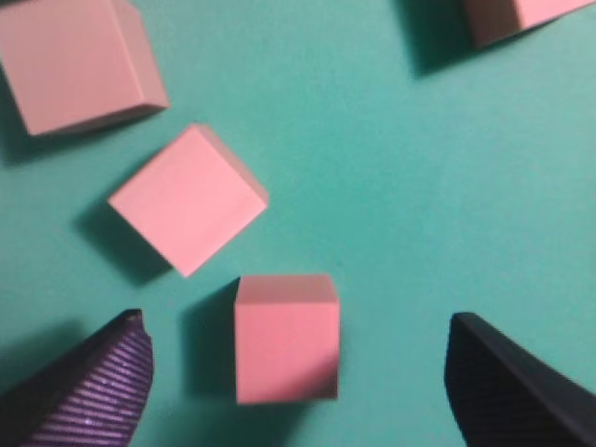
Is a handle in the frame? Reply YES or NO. NO
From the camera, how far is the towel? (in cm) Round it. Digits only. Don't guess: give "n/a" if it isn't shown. n/a
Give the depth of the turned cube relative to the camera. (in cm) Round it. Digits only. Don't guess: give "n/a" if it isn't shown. 12
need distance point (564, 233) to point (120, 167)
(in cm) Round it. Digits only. 15
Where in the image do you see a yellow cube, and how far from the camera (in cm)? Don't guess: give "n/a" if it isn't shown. n/a
